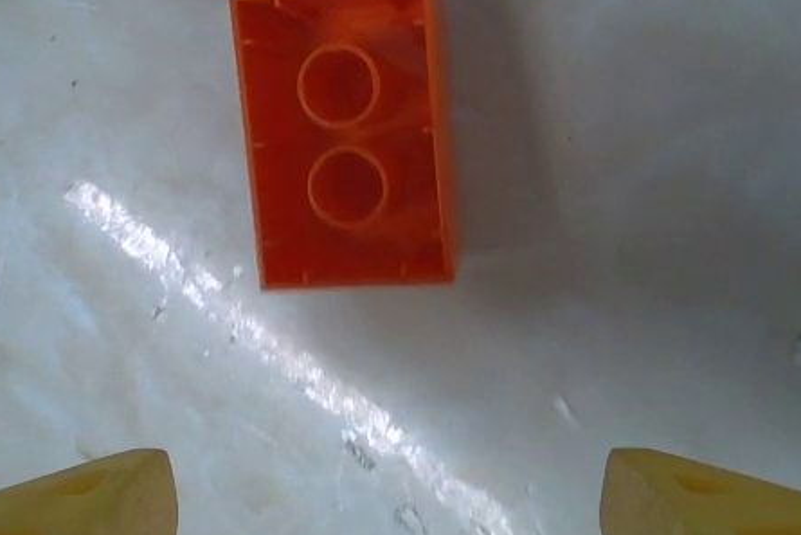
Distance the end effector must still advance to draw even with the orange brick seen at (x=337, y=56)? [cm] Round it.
In the pointing direction, the distance still to close between the jaws and the orange brick seen at (x=337, y=56) is 4 cm.
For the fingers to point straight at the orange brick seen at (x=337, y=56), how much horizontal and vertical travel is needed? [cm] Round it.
The horizontal and vertical correction to target the orange brick seen at (x=337, y=56) is 1 cm left and 5 cm up.
